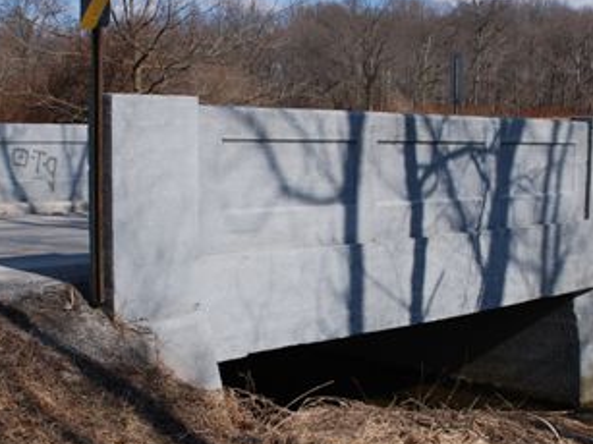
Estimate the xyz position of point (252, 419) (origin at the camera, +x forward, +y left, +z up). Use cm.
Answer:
(618, 27, -121)

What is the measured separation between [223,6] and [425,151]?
15.3 m

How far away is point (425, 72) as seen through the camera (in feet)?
199

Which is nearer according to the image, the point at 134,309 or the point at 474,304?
the point at 134,309

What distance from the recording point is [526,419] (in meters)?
7.61

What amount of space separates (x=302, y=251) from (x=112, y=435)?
275 centimetres

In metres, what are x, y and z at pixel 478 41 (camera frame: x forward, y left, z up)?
(73.03, -13.02, 12.92)

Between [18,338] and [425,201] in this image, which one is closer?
[18,338]

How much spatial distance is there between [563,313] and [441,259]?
9.60 feet

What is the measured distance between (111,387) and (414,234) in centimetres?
386

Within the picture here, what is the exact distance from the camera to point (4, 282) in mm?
6662

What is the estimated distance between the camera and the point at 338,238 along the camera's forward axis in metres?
8.14

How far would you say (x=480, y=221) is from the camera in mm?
9567

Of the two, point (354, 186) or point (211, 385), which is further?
point (354, 186)

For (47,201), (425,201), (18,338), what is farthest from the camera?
(47,201)

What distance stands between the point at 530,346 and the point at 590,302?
852 mm

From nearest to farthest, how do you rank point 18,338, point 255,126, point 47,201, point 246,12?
point 18,338 → point 255,126 → point 47,201 → point 246,12

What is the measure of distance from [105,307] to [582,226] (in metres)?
6.31

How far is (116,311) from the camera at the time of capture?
6313 millimetres

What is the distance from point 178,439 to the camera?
18.3 ft

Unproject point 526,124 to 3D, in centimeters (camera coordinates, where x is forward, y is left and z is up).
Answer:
(995, -225, 96)

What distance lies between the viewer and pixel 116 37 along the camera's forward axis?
21550mm

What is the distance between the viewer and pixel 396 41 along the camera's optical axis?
72210 mm
